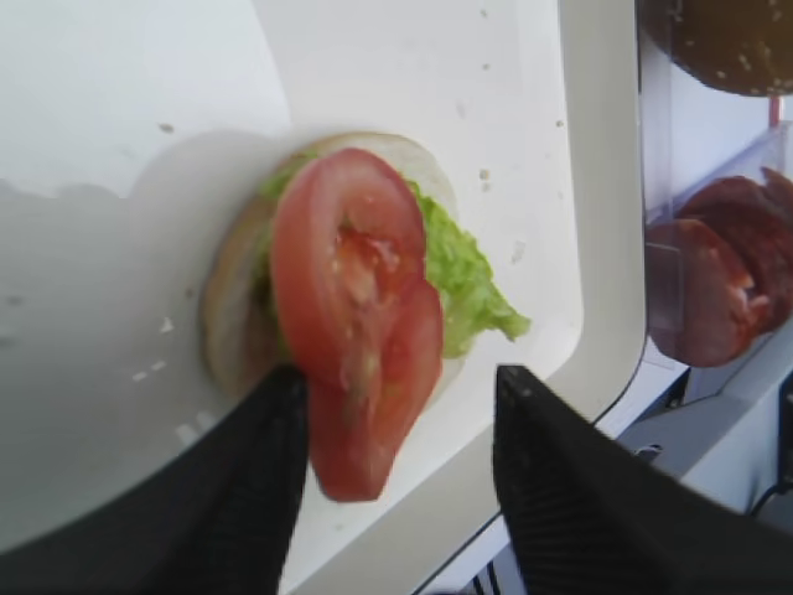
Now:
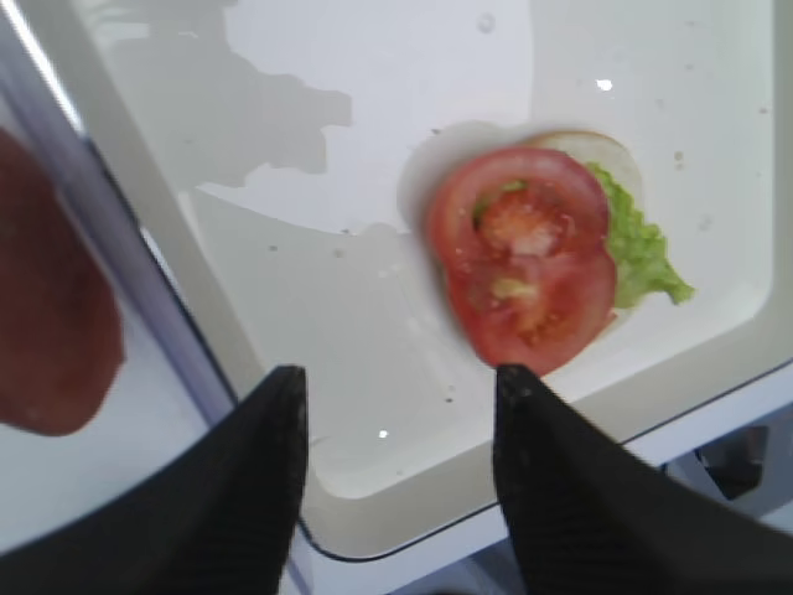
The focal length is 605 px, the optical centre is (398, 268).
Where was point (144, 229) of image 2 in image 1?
out of view
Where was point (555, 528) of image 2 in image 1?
on the gripper
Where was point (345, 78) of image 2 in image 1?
out of view
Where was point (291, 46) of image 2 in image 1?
out of view
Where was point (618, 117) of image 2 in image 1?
[414, 121]
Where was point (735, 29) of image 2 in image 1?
[522, 24]
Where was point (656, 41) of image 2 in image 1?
[444, 28]
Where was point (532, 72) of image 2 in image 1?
[299, 51]
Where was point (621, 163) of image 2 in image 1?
[428, 173]
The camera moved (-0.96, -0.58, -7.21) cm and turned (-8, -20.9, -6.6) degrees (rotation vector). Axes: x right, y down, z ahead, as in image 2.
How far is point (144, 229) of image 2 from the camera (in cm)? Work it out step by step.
Same point in image 1: out of view, so can't triangulate
Estimated depth ≈ 18.6 cm
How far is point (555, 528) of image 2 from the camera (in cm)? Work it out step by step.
Same point in image 1: it moves with the camera, so can't triangulate
Estimated depth ≈ 8.2 cm
